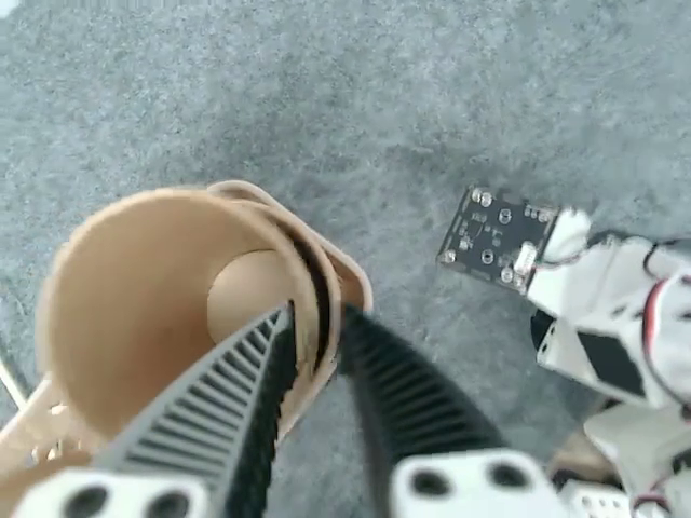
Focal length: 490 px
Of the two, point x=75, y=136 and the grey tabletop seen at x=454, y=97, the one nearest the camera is the grey tabletop seen at x=454, y=97.
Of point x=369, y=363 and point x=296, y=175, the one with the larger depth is point x=296, y=175.
